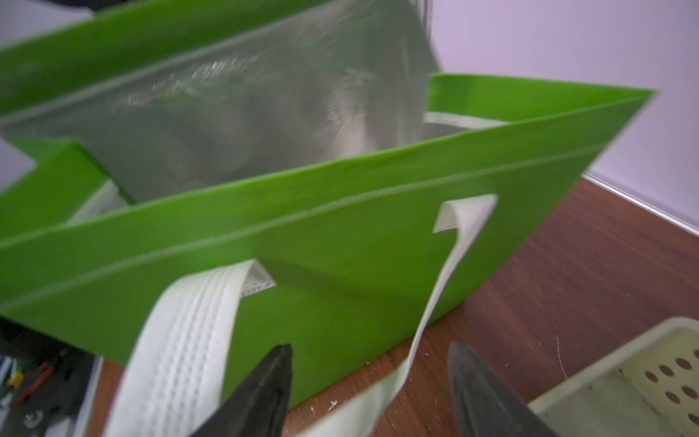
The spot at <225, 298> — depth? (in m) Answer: Close to 0.078 m.
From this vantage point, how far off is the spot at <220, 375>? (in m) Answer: I'd say 0.064 m.
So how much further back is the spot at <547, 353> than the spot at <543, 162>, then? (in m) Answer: Roughly 0.124 m.
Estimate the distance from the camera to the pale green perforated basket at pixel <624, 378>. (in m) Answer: I'd estimate 0.211 m.
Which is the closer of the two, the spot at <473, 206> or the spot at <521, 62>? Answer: It looks like the spot at <473, 206> is nearer.
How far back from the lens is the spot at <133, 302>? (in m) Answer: It's roughly 0.086 m from the lens.
